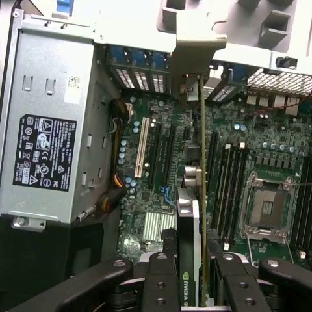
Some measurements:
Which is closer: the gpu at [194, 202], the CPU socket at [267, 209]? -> The gpu
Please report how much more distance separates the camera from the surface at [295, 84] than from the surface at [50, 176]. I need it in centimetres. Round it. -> 6 centimeters
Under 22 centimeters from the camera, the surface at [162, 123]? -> No
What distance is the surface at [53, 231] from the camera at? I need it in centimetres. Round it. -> 24 centimeters
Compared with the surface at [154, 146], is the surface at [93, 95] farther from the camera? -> No
